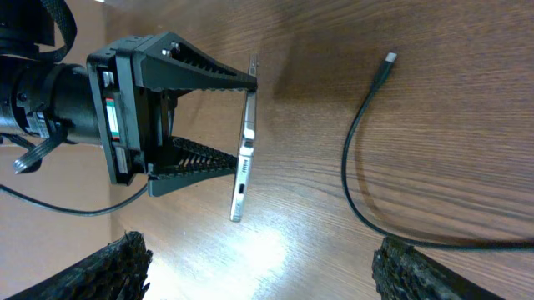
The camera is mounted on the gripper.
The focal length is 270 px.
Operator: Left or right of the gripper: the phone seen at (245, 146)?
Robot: left
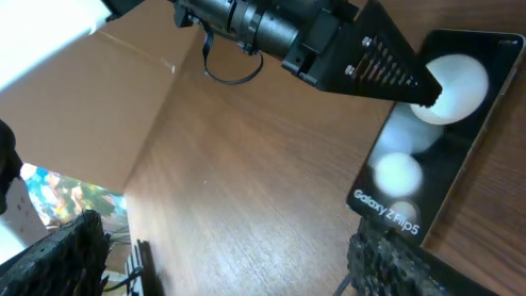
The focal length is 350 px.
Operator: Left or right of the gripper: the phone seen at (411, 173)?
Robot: right
